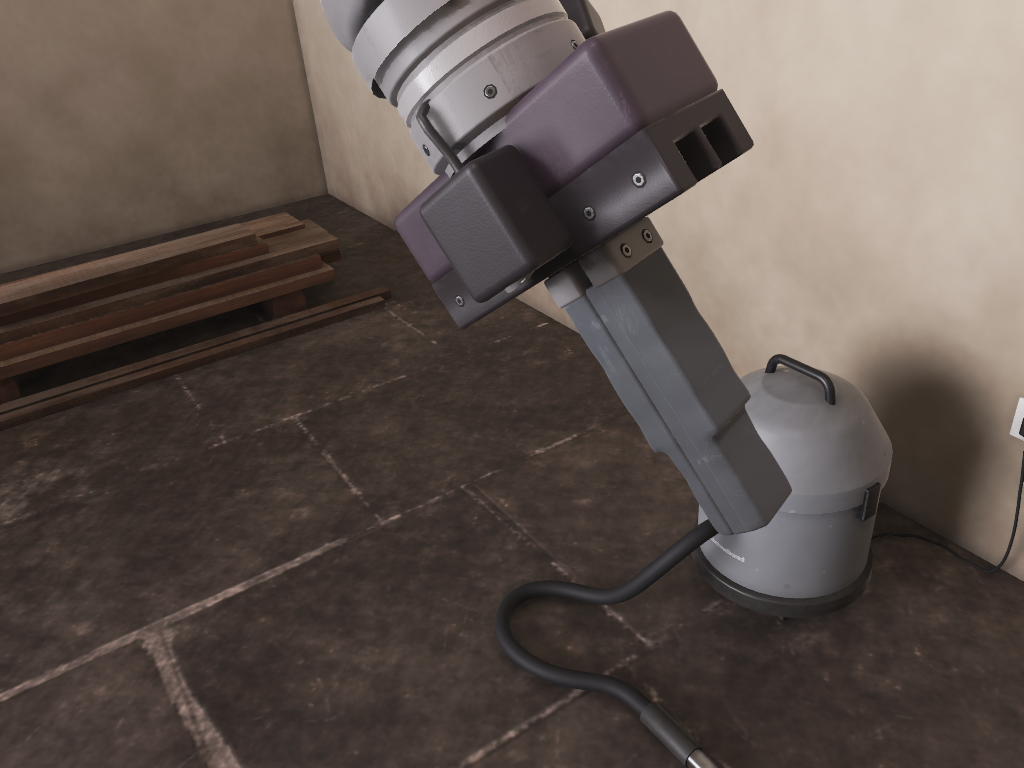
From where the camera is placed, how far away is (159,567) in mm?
1874

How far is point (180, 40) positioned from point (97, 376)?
1.803 metres

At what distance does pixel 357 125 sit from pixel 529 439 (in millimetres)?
2096

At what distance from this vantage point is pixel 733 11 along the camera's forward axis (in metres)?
1.781

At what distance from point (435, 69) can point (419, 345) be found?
98.61 inches

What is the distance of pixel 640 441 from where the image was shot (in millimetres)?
2168

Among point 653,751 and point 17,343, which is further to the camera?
point 17,343

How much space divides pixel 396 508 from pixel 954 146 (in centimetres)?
139.6

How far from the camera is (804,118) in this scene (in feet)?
5.648

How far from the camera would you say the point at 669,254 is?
2219mm

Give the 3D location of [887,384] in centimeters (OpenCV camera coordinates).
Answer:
(80.6, 0.1, 177.1)

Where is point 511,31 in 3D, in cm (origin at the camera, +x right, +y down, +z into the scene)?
(0.0, -10.3, 24.0)

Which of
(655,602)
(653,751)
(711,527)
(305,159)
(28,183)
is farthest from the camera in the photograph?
(305,159)

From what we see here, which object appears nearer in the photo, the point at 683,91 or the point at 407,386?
the point at 683,91

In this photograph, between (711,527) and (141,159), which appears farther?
(141,159)

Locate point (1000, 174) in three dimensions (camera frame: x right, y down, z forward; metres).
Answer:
(0.846, -0.363, 1.428)

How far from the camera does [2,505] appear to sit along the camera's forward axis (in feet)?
6.965

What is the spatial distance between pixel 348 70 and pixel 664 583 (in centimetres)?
275.3

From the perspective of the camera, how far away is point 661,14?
0.238 metres

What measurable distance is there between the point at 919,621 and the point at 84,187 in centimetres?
362.8

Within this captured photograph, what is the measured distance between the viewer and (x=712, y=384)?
269mm

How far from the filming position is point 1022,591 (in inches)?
64.28

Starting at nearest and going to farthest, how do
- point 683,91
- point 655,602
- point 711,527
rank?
point 683,91
point 711,527
point 655,602
